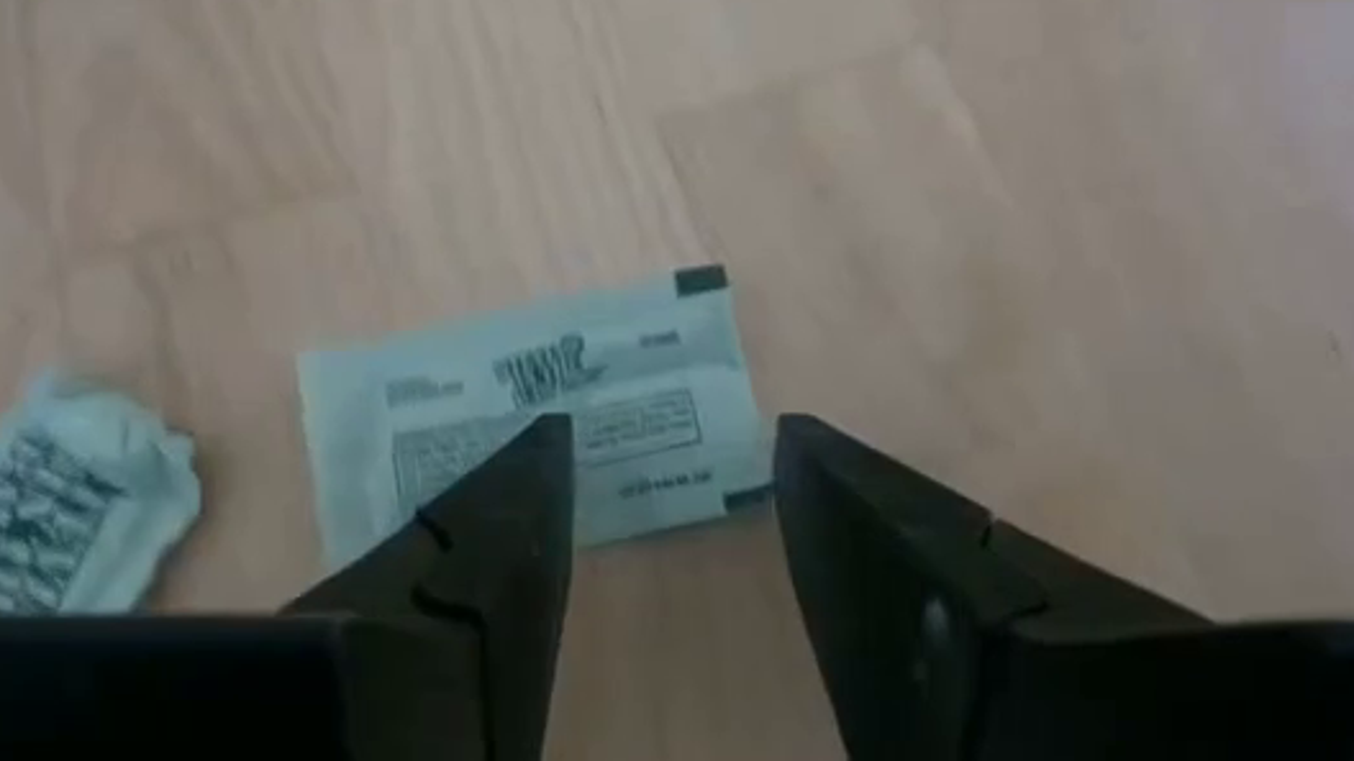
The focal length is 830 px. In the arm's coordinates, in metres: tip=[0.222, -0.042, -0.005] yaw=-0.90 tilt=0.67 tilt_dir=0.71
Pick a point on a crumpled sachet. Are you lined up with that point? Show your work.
Crumpled sachet: pixel (37, 498)
Spot straight below the gripper: (669, 451)
Offset right in the image ≈ -0.086 m
Offset up in the image ≈ -0.007 m
Image right, in the arm's axes = (cos(yaw), sin(yaw)) = (cos(-0.90), sin(-0.90)) = (0.622, -0.783)
Image up, in the arm's axes = (-sin(yaw), cos(yaw)) = (0.783, 0.622)
Move = offset right × image right + offset up × image up = -0.086 × (0.622, -0.783) + (-0.007) × (0.783, 0.622) = (-0.059, 0.063) m
New position = tip + move = (0.222, -0.042) + (-0.059, 0.063) = (0.163, 0.021) m
Length of the move = √((-0.059)² + 0.063²) = 0.086 m
Lined up (within 0.02 m)? 0.086 ≥ 0.02, so no
